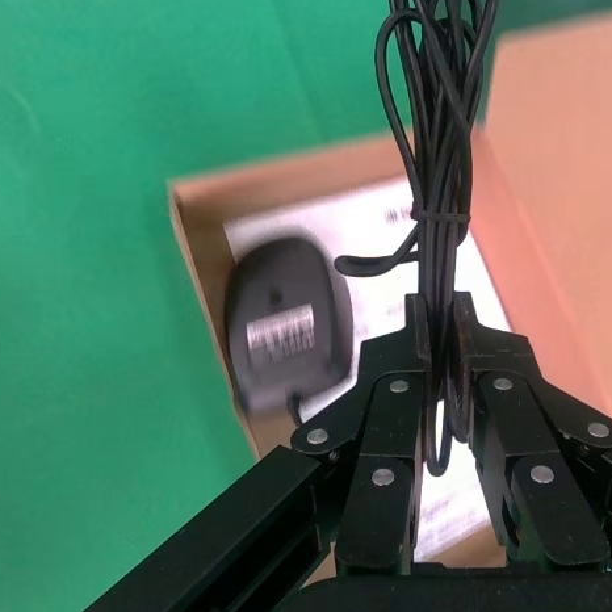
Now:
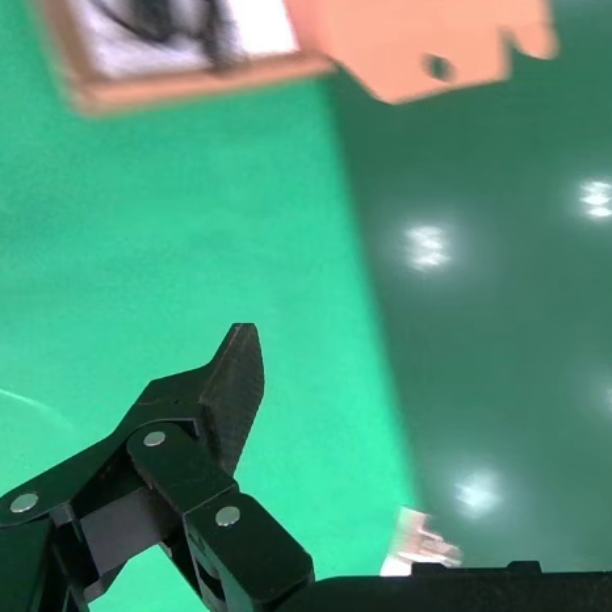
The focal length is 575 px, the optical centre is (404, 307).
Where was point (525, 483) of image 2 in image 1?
out of view
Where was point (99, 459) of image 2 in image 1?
on the gripper
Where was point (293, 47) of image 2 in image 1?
hidden
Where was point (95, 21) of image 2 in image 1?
hidden
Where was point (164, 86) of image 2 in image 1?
hidden
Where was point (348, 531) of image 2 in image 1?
out of view
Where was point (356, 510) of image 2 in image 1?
out of view
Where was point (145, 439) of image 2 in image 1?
on the gripper
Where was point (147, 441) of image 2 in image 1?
on the gripper
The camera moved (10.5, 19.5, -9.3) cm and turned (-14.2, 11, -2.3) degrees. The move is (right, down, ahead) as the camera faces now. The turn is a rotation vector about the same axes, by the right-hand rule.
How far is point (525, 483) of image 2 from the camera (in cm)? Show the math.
Same point in image 1: out of view, so can't triangulate
Depth ≈ 62.0 cm
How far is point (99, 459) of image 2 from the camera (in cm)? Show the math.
Same point in image 1: it moves with the camera, so can't triangulate
Depth ≈ 9.8 cm
